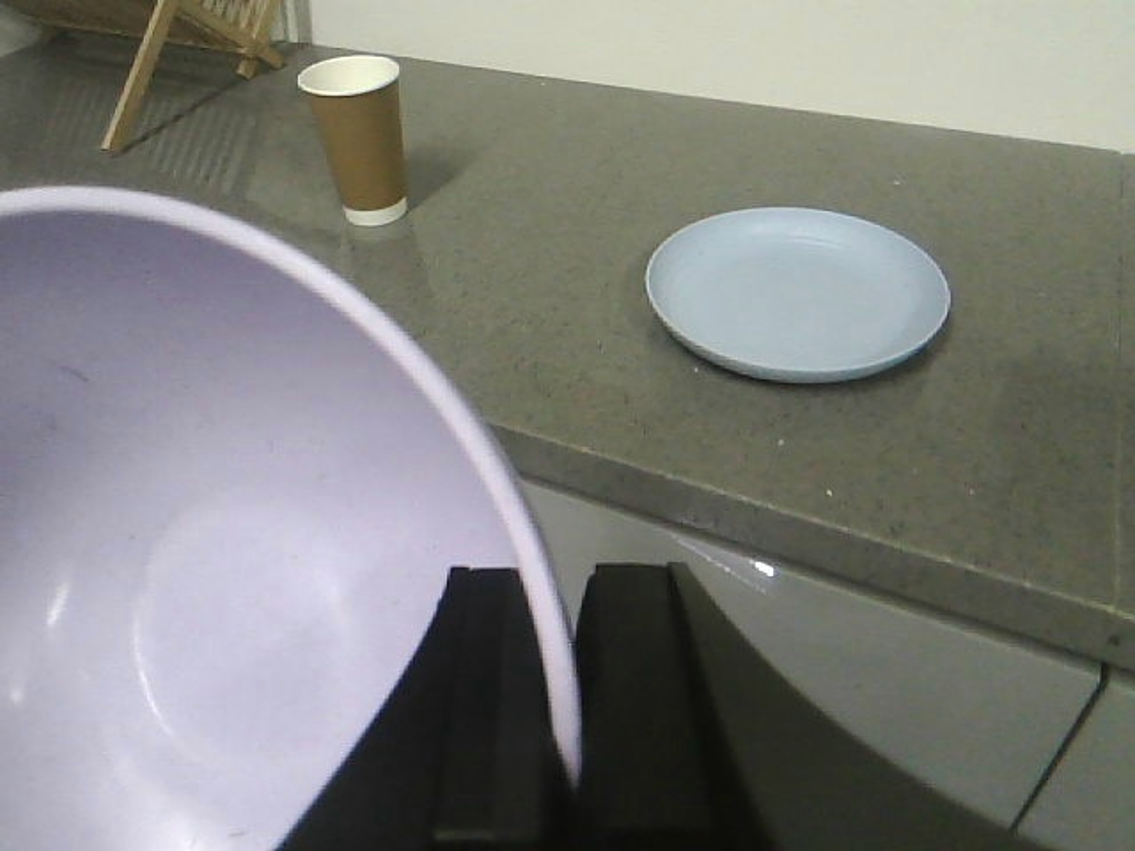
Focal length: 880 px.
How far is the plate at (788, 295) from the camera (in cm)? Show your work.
True size ≈ 22.2 cm
Endpoints: (648, 295), (949, 295)
Size in the image = 949 − 648 = 301 px
Distance = focal length × true size ÷ size in the image = 880 × 22.2 ÷ 301 = 64.9 cm
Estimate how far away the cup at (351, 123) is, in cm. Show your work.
True size ≈ 14.7 cm
Endpoints: (347, 57), (358, 224)
Size in the image = √((358 − 347)² + (224 − 57)²) = 167 px
Distance = focal length × true size ÷ size in the image = 880 × 14.7 ÷ 167 = 77.5 cm
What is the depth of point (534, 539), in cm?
10.1
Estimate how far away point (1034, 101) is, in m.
0.891
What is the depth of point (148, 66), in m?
0.981
